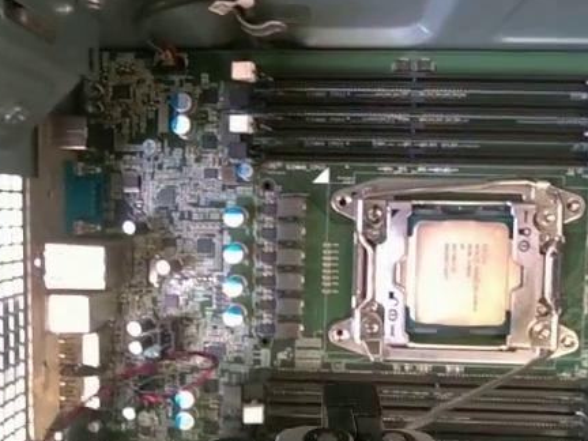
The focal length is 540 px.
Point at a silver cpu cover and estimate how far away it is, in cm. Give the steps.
Location: (459, 256)
Edges: (355, 267), (559, 274)
Size in the image = √((559 − 355)² + (274 − 267)²) = 204 px
True size ≈ 8.2 cm
Distance = focal length × true size / size in the image = 540 × 8.2 / 204 = 21.7 cm
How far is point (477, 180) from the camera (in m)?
0.217
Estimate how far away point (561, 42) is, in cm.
20.8
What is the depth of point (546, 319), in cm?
21.7
